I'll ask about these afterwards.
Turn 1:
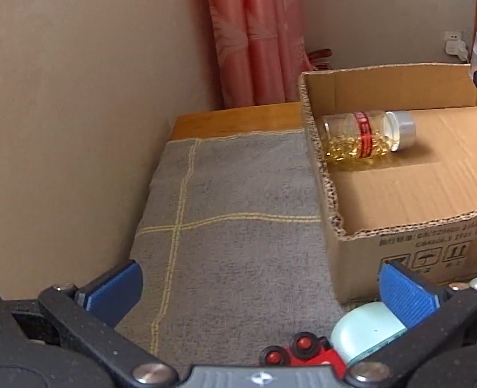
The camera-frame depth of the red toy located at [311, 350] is 21.4 cm.
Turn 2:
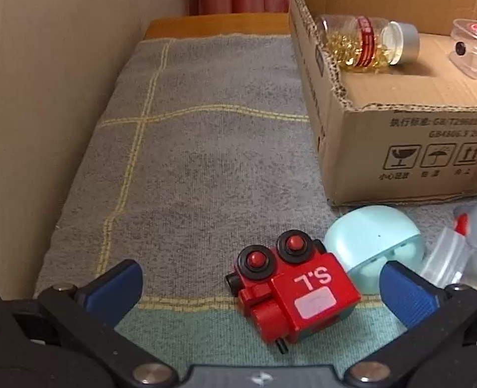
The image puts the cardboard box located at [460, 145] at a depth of 18.7 cm.
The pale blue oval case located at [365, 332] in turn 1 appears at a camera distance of 22.2 cm.
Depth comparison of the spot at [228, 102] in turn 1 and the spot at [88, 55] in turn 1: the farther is the spot at [228, 102] in turn 1.
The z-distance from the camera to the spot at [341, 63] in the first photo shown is 137.3 cm.
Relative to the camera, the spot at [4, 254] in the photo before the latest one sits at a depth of 19.0 cm.
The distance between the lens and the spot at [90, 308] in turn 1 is 9.9 cm.
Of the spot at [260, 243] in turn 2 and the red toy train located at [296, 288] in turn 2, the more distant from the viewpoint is the spot at [260, 243] in turn 2.
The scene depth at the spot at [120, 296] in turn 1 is 11.8 cm.
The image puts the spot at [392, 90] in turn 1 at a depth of 40.5 cm.
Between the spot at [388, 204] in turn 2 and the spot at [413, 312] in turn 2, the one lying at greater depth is the spot at [388, 204] in turn 2.
